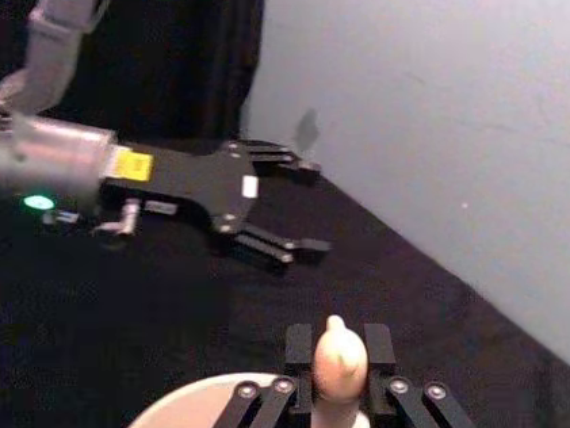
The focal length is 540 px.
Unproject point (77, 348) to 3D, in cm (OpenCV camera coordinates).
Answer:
(-14.9, 9.7, 40.1)

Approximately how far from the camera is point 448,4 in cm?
55.6

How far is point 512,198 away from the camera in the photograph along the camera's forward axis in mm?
513

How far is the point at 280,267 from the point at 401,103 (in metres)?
0.37

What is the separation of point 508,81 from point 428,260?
211 millimetres

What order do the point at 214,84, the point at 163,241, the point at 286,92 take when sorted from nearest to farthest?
the point at 163,241 → the point at 286,92 → the point at 214,84

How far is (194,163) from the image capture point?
366mm

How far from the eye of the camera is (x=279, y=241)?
0.34 m

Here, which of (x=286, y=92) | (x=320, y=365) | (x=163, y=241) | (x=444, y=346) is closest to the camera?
(x=320, y=365)

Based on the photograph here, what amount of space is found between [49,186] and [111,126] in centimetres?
63.9

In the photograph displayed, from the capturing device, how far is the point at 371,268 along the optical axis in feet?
1.86

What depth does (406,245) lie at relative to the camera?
623mm

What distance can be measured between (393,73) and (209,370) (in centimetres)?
42.5

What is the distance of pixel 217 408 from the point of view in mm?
286

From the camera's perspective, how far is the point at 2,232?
0.53 metres

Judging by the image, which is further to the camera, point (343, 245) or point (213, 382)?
point (343, 245)

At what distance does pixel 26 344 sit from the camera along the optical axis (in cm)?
39.7

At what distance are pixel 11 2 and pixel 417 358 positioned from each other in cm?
75.8

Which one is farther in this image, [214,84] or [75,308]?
[214,84]

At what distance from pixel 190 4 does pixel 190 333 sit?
66.5 centimetres

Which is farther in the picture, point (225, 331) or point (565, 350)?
point (565, 350)

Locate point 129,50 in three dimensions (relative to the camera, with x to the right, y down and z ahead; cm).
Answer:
(-26.2, -27.5, 89.1)

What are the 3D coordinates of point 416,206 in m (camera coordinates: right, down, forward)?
(0.159, -0.009, 0.637)
